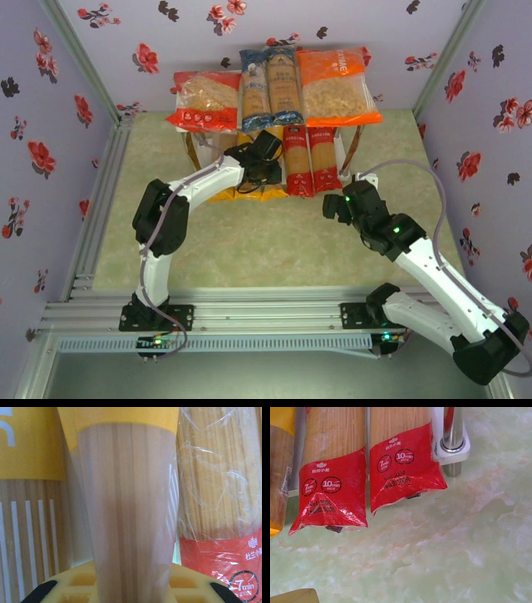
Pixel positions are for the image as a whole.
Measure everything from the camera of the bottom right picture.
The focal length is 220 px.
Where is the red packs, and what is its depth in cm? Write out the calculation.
Pixel: (332, 449)
Edges: (303, 455), (364, 455)
Apparent span = 364 - 303 = 61 px
True span ≈ 7.4 cm
Depth = focal length × true span / apparent span = 220 × 7.4 / 61 = 26.7 cm
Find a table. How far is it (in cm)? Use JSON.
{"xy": [511, 516], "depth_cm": 29.5}
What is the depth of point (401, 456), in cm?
22.6
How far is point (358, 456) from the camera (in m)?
0.257
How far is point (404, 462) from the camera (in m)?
0.223
